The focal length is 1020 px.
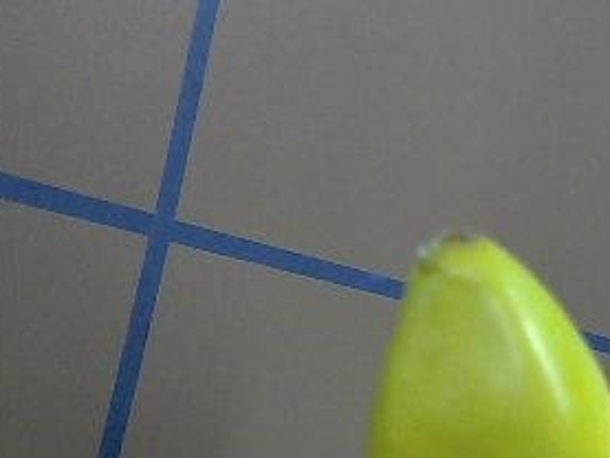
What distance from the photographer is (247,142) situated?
486mm

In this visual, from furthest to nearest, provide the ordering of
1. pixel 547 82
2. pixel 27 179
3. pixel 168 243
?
pixel 547 82 → pixel 168 243 → pixel 27 179

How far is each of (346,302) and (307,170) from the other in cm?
7.1

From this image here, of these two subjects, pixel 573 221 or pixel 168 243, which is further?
pixel 573 221

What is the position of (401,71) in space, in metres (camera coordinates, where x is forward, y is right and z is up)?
(0.541, 0.051, 0.083)

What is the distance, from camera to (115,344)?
45.1 cm

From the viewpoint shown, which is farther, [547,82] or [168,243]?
[547,82]

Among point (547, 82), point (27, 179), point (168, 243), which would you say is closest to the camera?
point (27, 179)

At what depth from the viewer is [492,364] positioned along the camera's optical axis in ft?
0.406

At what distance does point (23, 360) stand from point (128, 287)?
0.053 metres

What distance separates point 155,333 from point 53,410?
0.175ft

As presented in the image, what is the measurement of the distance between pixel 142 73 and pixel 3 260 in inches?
3.88

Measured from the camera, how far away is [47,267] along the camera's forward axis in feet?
1.419

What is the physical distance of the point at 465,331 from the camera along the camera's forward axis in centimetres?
12.7

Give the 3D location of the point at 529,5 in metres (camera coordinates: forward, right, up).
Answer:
(0.599, 0.133, 0.133)

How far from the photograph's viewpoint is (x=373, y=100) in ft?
1.741

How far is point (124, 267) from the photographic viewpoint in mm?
452

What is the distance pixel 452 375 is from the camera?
0.125 metres

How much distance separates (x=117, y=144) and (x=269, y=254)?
0.091 meters

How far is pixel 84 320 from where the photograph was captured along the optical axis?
443mm

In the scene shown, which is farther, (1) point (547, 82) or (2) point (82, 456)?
(1) point (547, 82)

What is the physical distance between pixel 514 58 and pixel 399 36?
89 millimetres

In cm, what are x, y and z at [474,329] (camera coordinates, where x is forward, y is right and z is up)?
(12.6, 2.1, -1.3)
